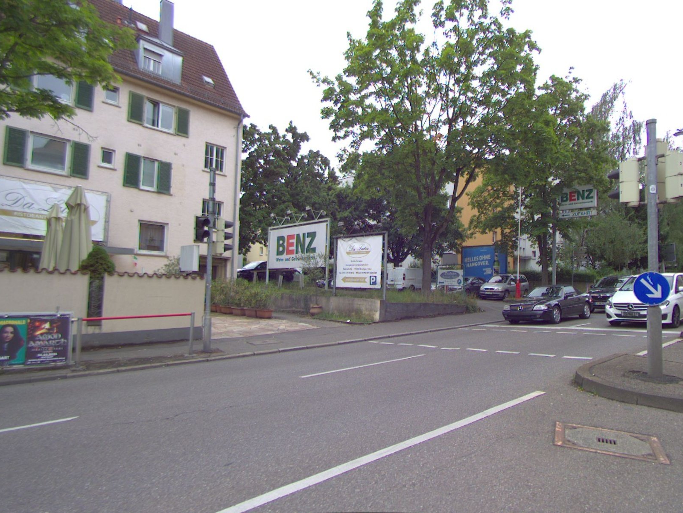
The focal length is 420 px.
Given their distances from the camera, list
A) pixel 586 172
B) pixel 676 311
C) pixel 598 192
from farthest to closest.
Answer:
pixel 598 192 → pixel 586 172 → pixel 676 311

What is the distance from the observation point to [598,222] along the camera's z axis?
98.8ft

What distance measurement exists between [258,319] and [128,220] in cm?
964

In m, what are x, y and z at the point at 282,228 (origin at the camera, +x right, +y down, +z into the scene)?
(-2.91, -1.31, 21.22)

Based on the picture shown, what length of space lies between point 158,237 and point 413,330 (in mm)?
14480

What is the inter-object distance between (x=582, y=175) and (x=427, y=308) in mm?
12794

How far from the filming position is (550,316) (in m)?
13.9

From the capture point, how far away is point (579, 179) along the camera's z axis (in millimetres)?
24294

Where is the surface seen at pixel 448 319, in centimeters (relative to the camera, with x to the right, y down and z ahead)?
(392, 222, 1509)

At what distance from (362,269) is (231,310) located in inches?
234

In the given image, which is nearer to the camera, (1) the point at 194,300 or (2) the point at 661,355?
(2) the point at 661,355

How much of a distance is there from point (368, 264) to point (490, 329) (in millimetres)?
5310

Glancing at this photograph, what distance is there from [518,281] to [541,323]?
12.1 meters

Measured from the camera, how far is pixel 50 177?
1835 cm

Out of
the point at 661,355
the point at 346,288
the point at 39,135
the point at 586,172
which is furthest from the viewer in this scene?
the point at 586,172

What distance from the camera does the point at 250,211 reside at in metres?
24.9

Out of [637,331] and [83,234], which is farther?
[83,234]

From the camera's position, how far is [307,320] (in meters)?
14.3

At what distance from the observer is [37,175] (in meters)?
18.1

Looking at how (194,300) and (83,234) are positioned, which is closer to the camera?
(194,300)

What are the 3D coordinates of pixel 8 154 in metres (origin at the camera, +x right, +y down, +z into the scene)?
(-13.02, -3.82, 17.44)

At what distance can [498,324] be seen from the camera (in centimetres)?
1344

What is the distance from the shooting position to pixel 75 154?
1892cm
